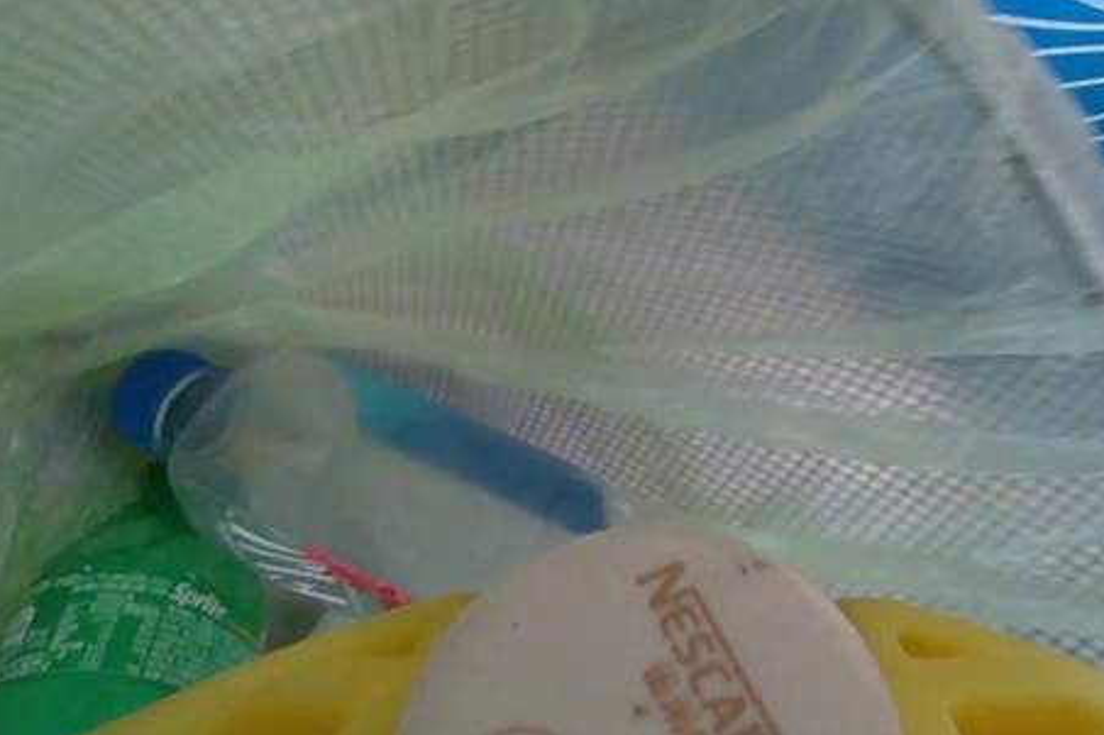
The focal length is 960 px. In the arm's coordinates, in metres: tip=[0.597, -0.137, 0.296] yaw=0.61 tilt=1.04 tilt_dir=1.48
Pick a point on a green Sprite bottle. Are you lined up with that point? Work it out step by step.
Green Sprite bottle: pixel (111, 638)
Going straight down, the gripper lands at: (15, 600)
Gap right in the picture ≈ 0.016 m
Gap up in the picture ≈ -0.009 m
Picture right, in the arm's axes = (cos(yaw), sin(yaw)) = (cos(0.61), sin(0.61)) = (0.820, 0.573)
Picture up, in the arm's axes = (-sin(yaw), cos(yaw)) = (-0.573, 0.820)
Move = gap right × picture right + gap up × picture up = 0.016 × (0.820, 0.573) + (-0.009) × (-0.573, 0.820) = (0.018, 0.002) m
Goal = tip + move = (0.597, -0.137) + (0.018, 0.002) = (0.615, -0.135) m
Length of the move = √(0.018² + 0.002²) = 0.018 m
Lined up (within 0.02 m)? 0.018 < 0.02, so yes
